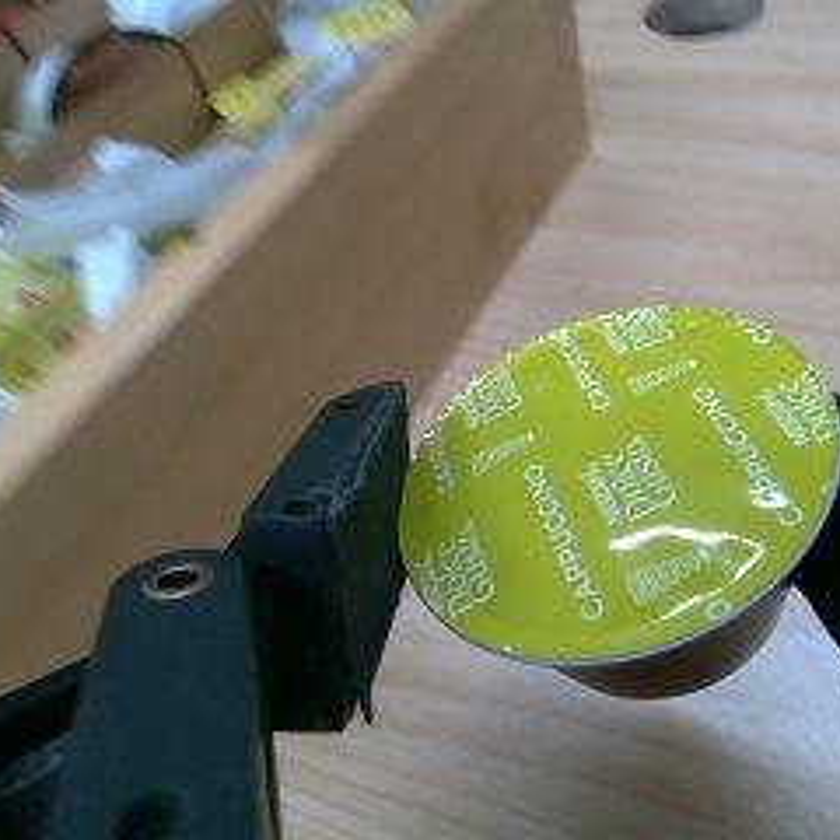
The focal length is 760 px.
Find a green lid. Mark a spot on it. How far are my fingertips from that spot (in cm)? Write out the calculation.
Where the fingertips would meet: at (598, 464), depth ≈ 11.2 cm
Green lid: at (628, 463), depth ≈ 7.7 cm
Ahead = object depth - fingertip depth = 7.7 - 11.2 = -3.5 cm
Right of the fingertips ≈ 0.0 cm
Down from the fingertips ≈ -0.2 cm
Total distance = √(ahead² + right² + down²) = √((-3.5)² + 0.0² + (-0.2)²) = 3.5 cm
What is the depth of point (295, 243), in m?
0.15
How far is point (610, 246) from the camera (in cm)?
23.2
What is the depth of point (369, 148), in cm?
16.1
